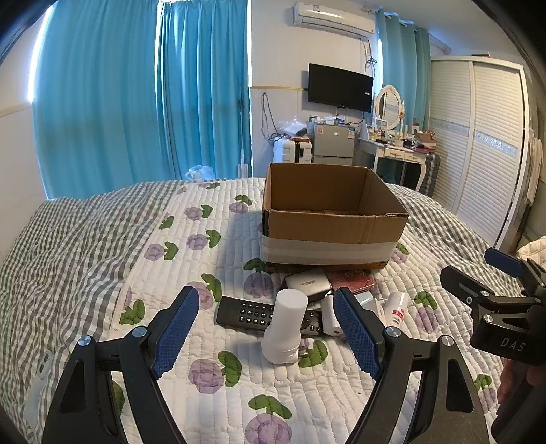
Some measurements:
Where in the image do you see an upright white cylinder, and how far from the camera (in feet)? column 285, row 328, 0.7 ft
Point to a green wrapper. No green wrapper in view, so I can't say.
